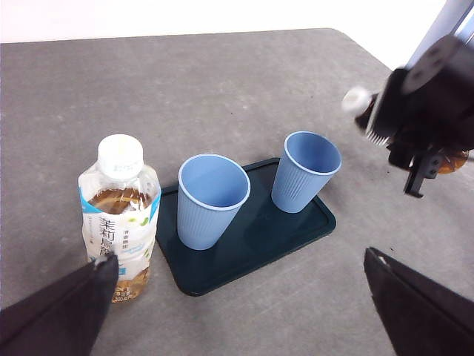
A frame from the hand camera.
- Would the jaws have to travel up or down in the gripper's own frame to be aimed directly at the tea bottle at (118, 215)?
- Go down.
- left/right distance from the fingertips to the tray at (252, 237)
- 1.3 centimeters to the right, roughly.
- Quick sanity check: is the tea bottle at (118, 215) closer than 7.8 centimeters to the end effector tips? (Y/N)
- N.
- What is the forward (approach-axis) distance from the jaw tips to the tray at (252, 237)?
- Approximately 31.7 centimeters.
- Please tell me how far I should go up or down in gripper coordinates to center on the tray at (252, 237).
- Go 17.7 centimeters down.
